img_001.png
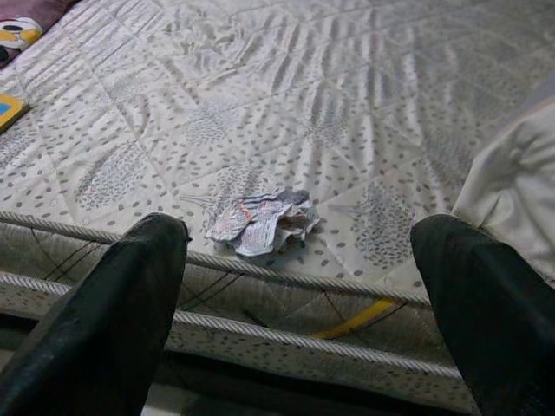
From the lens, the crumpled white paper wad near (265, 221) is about 32.0 cm away.
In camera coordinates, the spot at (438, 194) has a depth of 38.7 cm.
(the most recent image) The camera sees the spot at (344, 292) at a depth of 31.4 cm.
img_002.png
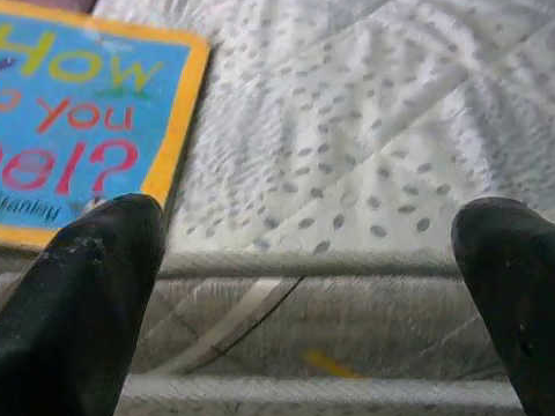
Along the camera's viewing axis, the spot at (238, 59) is 31.6 cm out.
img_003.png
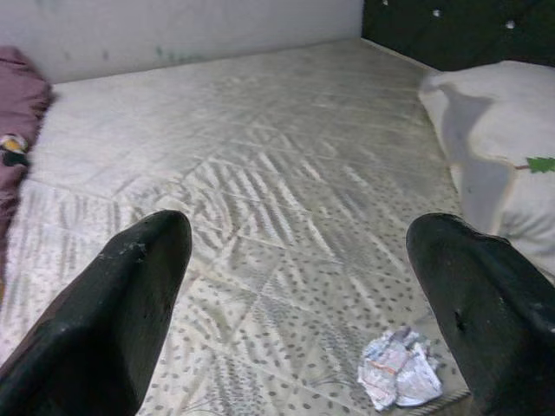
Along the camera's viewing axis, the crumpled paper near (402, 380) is 37.5 cm out.
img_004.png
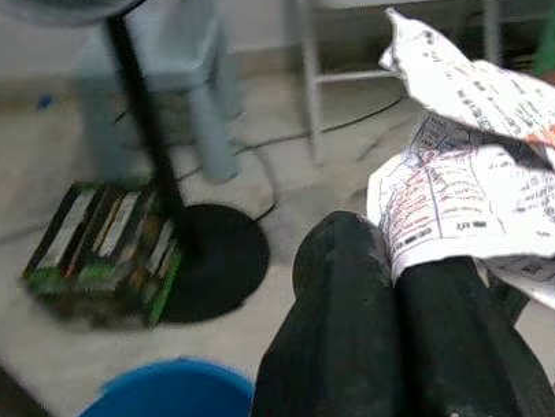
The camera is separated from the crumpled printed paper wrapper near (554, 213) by 8.7 cm.
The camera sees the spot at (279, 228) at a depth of 110.4 cm.
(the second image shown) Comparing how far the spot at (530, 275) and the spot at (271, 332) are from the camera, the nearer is the spot at (530, 275).
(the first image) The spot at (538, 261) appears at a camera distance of 32.2 cm.
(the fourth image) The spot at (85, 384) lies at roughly 93.1 cm from the camera.
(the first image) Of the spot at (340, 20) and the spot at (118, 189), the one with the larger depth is the spot at (340, 20).
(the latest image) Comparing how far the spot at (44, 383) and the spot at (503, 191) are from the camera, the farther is the spot at (44, 383).
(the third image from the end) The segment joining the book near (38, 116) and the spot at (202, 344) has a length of 15.4 cm.
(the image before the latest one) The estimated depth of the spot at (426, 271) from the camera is 9.1 cm.
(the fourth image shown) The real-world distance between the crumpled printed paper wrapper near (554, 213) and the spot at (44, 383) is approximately 99.3 cm.
